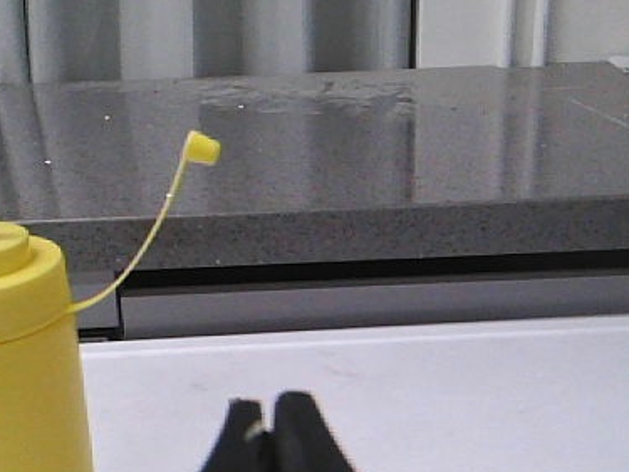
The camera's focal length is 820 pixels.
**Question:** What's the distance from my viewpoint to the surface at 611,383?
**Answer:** 53.5 centimetres.

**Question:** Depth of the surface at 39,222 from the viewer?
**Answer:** 56.0 centimetres.

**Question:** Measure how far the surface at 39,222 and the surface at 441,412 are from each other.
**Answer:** 29.5 centimetres.

